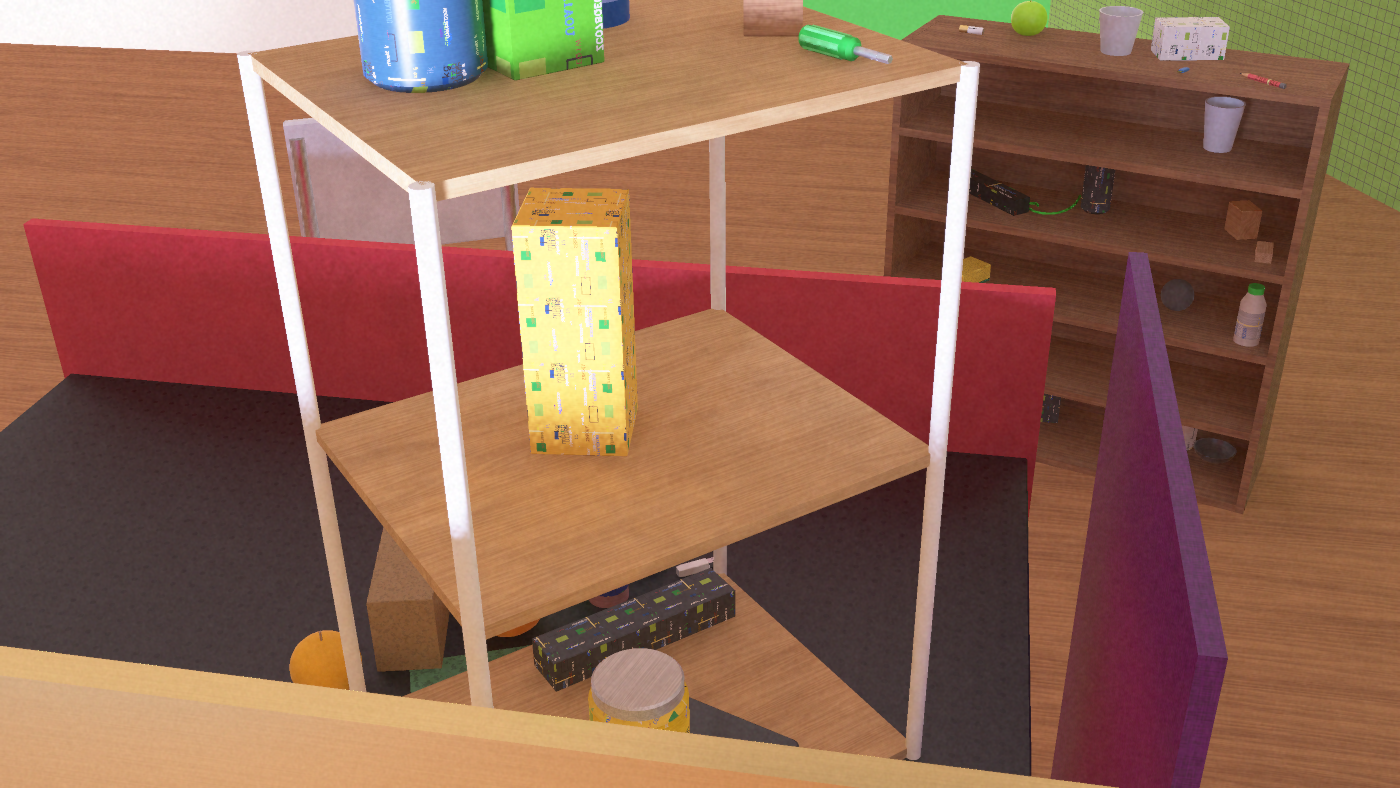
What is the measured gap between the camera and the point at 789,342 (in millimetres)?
1701

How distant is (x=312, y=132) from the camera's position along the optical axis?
259.8cm

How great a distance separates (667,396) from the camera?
1203 millimetres

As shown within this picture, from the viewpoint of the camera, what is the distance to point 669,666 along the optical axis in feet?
3.84

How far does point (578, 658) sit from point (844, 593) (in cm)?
30.9

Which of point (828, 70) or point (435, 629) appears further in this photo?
point (435, 629)

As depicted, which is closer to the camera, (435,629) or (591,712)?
(591,712)

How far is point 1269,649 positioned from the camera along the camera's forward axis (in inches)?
100.74

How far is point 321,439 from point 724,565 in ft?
1.65

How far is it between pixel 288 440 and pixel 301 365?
0.68m

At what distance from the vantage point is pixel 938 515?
1.14 m

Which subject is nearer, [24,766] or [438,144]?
[24,766]

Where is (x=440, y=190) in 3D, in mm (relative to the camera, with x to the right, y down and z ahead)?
(-145, -114, 787)

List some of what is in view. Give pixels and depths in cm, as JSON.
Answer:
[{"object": "screwdriver", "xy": [837, 44], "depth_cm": 96.9}]

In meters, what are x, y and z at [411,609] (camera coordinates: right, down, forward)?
(-0.277, 0.207, 1.353)

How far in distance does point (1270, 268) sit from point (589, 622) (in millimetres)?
1853

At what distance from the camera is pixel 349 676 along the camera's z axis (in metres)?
1.29

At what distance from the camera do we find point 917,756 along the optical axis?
1.27 meters
